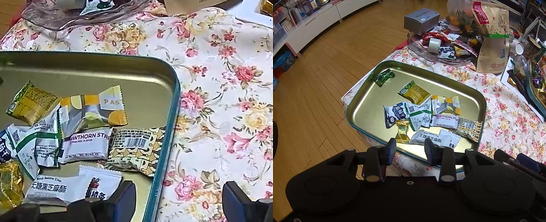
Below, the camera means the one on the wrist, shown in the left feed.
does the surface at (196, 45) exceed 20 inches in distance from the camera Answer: Nope.
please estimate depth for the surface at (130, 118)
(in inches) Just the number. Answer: 12.2
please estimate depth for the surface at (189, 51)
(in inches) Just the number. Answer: 13.2
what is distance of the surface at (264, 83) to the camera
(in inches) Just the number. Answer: 11.7
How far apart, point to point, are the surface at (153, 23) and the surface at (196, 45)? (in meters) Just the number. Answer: 0.058
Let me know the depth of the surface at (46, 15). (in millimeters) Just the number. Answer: 387
